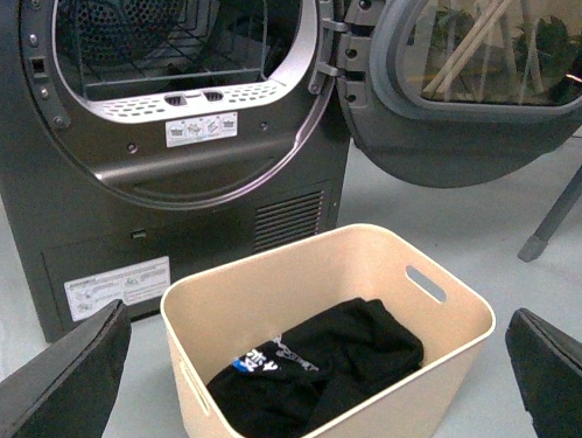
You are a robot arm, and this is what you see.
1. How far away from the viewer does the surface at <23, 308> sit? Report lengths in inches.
Roughly 32.2 in.
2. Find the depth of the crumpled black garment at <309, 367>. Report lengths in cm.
Close to 67.8 cm.
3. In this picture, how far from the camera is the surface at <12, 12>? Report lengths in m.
Its depth is about 0.521 m.
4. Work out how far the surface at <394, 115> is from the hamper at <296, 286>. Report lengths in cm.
It's about 34.9 cm.
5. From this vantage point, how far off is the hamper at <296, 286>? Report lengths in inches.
Around 27.8 in.
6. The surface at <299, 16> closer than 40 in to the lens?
Yes
